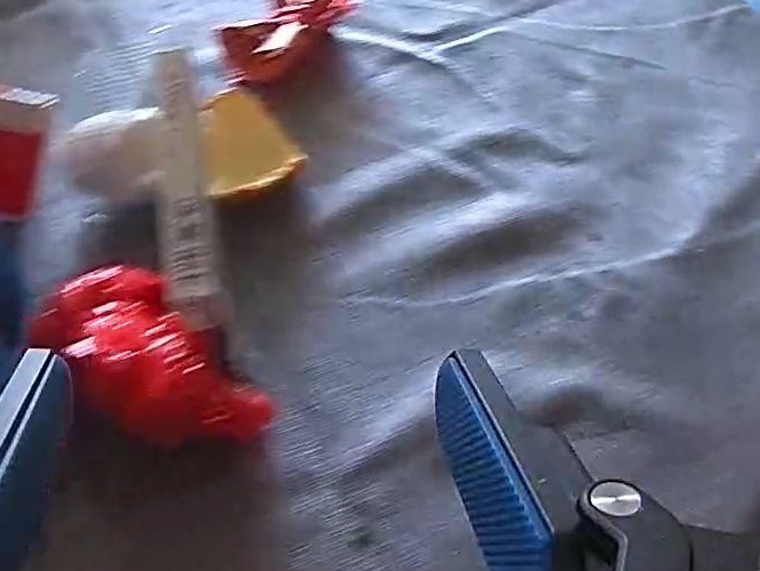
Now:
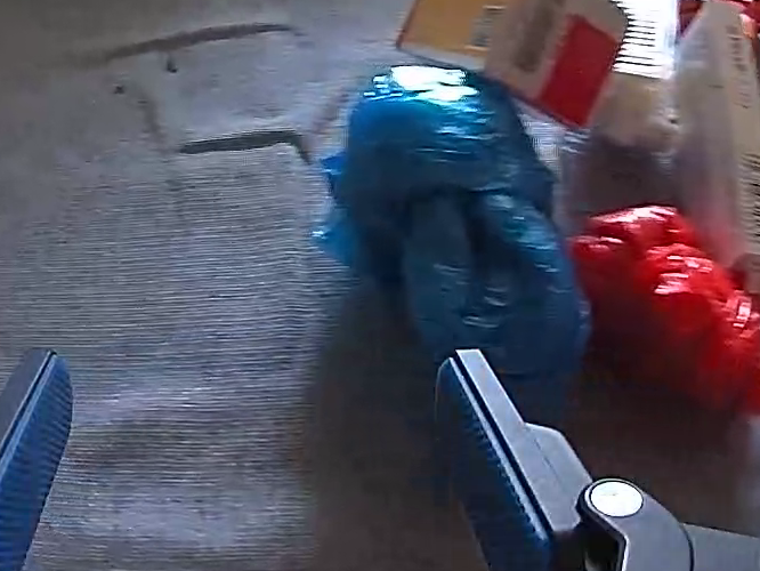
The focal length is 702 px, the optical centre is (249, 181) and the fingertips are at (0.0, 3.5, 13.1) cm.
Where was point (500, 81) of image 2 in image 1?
out of view
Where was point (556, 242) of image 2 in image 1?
out of view
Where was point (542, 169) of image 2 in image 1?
out of view
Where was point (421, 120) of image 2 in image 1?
out of view
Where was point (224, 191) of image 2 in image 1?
out of view
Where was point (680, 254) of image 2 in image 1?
[102, 314]
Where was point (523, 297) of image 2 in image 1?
out of view
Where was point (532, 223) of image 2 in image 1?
out of view
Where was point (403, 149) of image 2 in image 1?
out of view
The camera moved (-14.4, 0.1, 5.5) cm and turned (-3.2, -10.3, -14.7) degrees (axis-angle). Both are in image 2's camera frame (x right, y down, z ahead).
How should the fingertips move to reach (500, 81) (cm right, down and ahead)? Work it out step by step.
Same point in image 1: out of view, so can't triangulate
Depth: about 20.4 cm
Right of the camera: about 7.7 cm
Down from the camera: about -3.1 cm
From the fingertips = (right, down, depth) - fingertips = (7.7, -3.1, 20.4) - (0.0, 3.5, 13.1) = (7.7, -6.6, 7.3) cm
If I closed now, would that point be between the fingertips? no
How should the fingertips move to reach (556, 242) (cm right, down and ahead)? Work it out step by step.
Same point in image 1: out of view, so can't triangulate
Depth: about 17.7 cm
Right of the camera: about 8.3 cm
Down from the camera: about 1.6 cm
From the fingertips = (right, down, depth) - fingertips = (8.3, 1.6, 17.7) - (0.0, 3.5, 13.1) = (8.3, -1.9, 4.6) cm
If I closed now, would that point be between the fingertips? no
